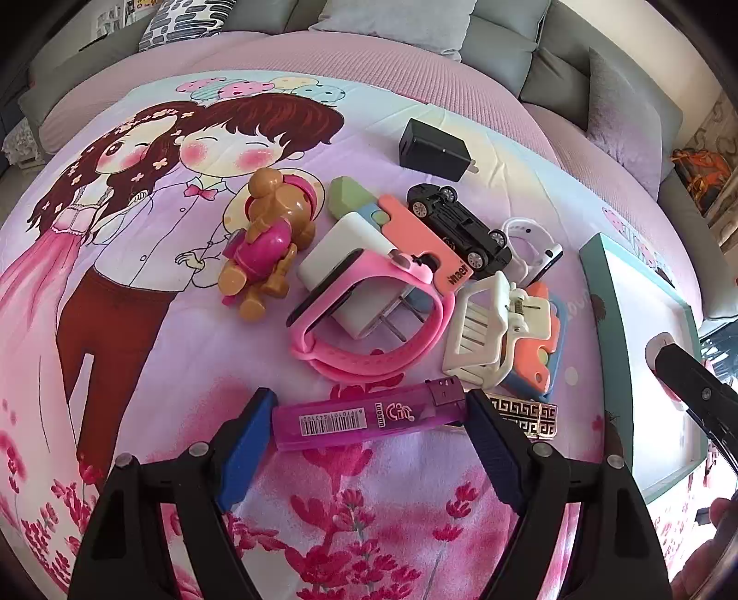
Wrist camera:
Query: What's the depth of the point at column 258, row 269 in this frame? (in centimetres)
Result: Close to 11.4 centimetres.
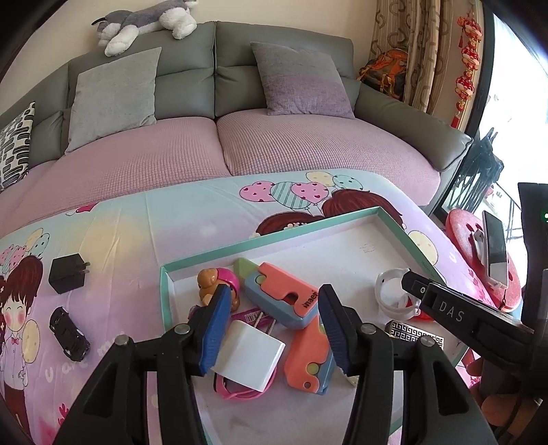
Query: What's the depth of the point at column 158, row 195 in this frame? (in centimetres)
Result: Close to 30.9 centimetres.
